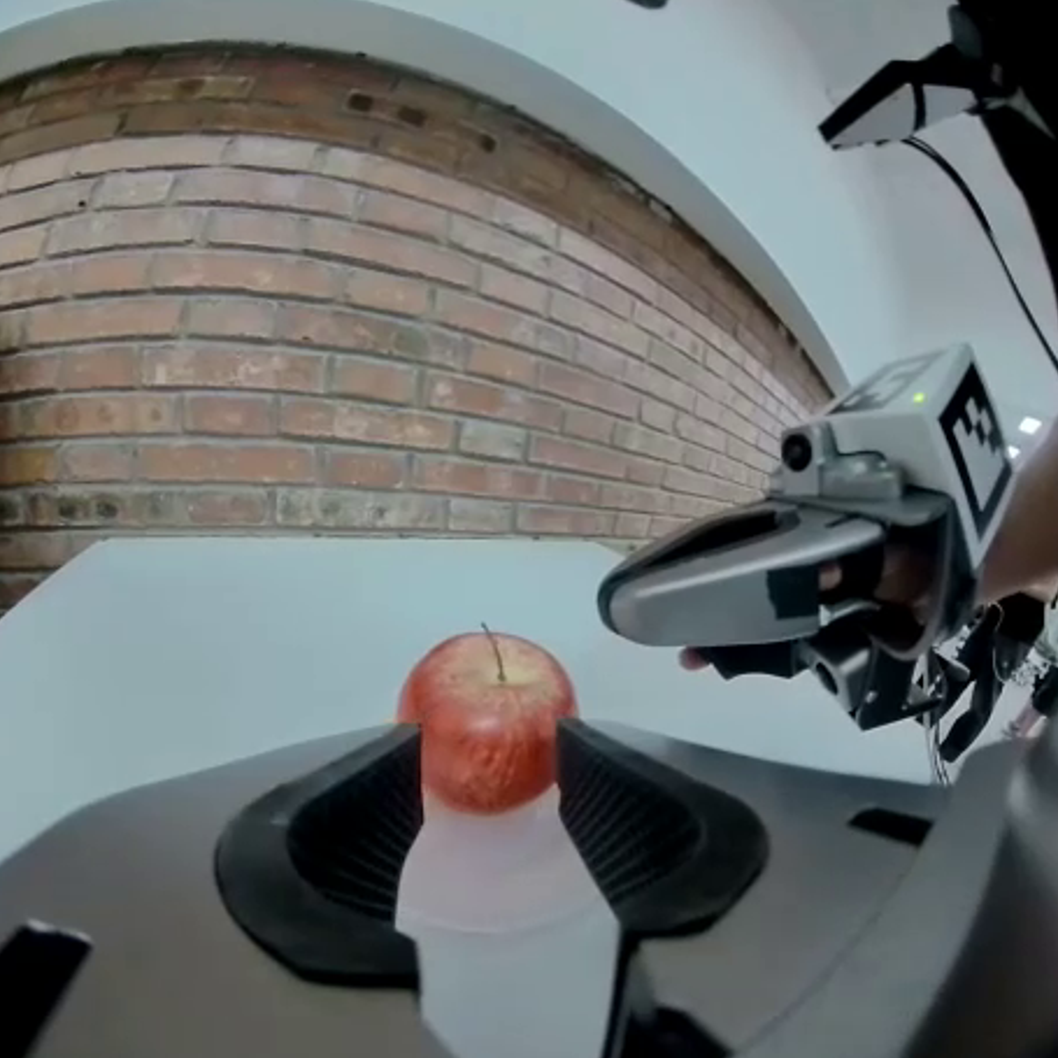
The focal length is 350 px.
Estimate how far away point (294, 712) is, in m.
0.189
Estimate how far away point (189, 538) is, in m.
0.364
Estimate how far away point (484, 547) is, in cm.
53.9
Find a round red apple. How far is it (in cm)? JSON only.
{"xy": [487, 701], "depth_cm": 11.9}
